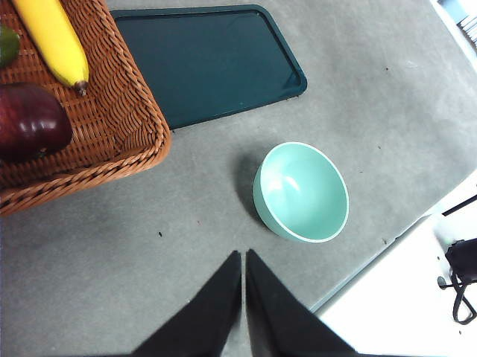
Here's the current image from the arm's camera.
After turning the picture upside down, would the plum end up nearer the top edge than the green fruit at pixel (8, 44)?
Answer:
yes
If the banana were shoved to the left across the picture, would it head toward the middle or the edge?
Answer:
the edge
